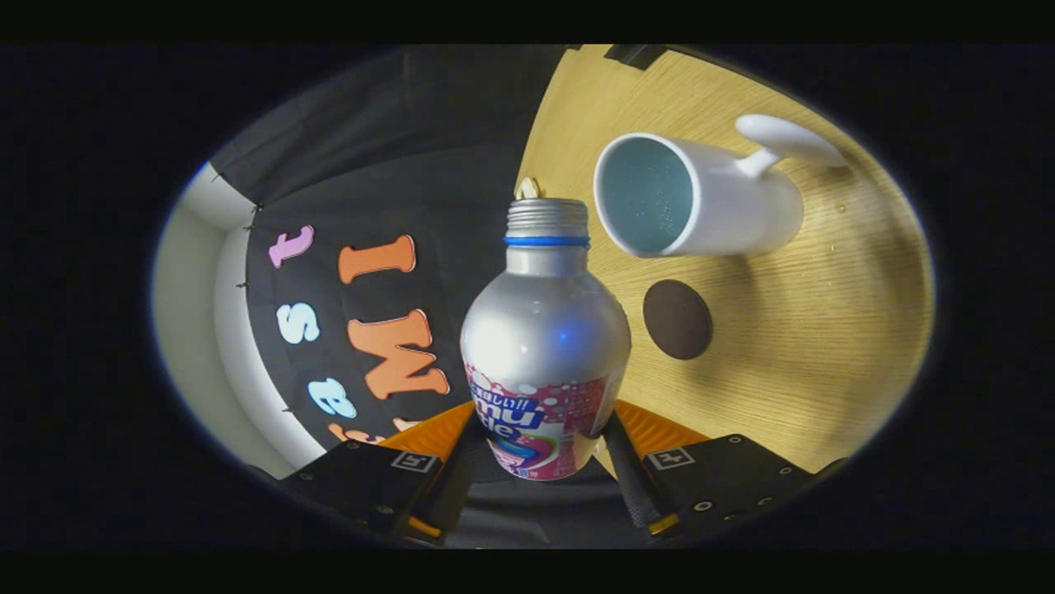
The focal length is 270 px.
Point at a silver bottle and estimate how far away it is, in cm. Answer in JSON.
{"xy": [544, 328], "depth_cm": 8.4}
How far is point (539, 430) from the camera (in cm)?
9.6
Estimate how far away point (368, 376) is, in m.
0.678
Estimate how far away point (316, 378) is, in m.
0.634
